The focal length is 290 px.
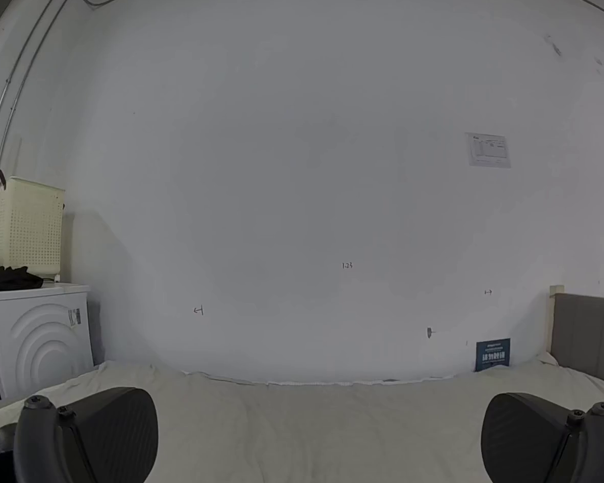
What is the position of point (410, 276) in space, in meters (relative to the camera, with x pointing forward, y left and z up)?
(1.101, -0.431, -0.139)

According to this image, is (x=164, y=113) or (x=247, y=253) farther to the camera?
(x=164, y=113)

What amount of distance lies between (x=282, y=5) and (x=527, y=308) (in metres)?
1.99

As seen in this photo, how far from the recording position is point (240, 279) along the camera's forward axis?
1.19 m

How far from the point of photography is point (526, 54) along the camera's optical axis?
3.593 ft

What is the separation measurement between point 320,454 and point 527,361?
1032 mm

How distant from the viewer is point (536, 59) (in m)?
1.08

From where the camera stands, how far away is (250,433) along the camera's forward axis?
648mm

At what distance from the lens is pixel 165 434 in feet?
1.96

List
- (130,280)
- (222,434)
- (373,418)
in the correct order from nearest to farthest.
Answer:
(222,434)
(373,418)
(130,280)

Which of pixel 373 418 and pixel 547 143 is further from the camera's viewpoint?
pixel 547 143

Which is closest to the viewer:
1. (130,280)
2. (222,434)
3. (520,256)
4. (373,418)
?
(222,434)

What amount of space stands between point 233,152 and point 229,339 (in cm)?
81.0

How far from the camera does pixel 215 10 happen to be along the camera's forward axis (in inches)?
52.60

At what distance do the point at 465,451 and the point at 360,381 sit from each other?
0.60 metres

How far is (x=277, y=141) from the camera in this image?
1214 mm

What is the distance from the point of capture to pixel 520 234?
1046 millimetres

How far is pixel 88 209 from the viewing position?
1.34 m

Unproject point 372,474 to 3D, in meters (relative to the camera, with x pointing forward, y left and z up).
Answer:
(0.464, -0.138, -0.487)

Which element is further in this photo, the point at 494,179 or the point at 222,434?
the point at 494,179

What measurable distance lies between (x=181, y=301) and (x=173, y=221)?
36.2cm

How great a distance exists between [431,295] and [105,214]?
1625mm

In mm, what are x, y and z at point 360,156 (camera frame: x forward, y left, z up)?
(1166, -242, 359)
